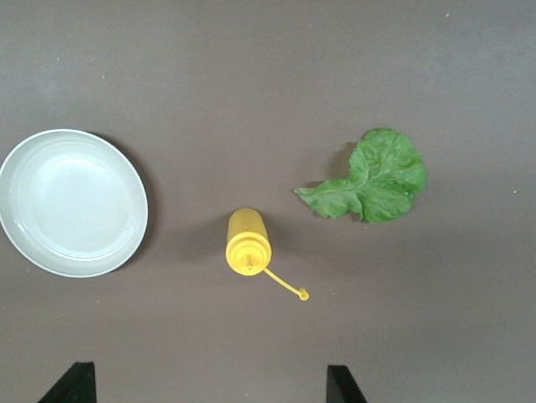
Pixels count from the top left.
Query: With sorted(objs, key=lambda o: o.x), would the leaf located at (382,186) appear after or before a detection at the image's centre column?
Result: After
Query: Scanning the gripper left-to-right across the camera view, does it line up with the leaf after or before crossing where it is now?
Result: After
